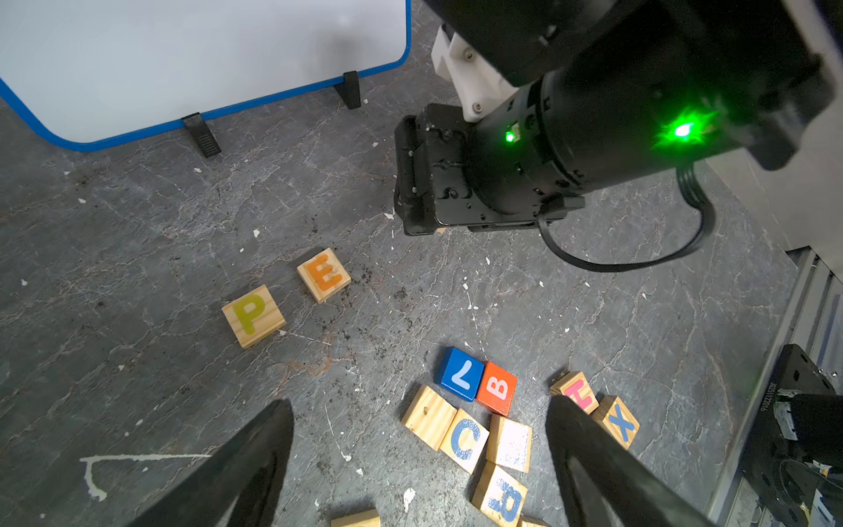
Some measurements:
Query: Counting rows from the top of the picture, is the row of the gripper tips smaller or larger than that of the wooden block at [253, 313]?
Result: larger
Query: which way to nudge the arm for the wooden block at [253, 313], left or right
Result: left
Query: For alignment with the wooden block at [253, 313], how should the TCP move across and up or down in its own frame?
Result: left: 0.115 m, down: 0.039 m
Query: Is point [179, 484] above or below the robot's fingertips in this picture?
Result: below
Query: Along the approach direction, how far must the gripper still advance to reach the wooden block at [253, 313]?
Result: 0.101 m
